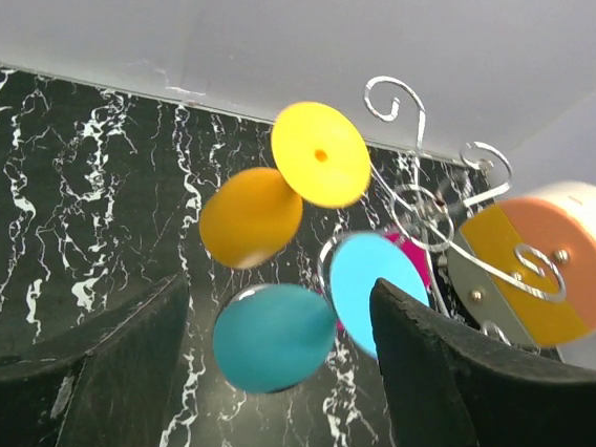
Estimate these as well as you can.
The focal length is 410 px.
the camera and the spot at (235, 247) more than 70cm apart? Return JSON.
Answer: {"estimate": false}
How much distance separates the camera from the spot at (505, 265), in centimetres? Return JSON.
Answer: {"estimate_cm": 64.8}
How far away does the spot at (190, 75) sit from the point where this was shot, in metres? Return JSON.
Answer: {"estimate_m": 0.687}
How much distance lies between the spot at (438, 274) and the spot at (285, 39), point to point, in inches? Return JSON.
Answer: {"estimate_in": 19.2}
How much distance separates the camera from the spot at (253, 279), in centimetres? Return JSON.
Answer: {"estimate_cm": 58.8}
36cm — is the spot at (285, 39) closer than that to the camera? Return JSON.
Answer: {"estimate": false}
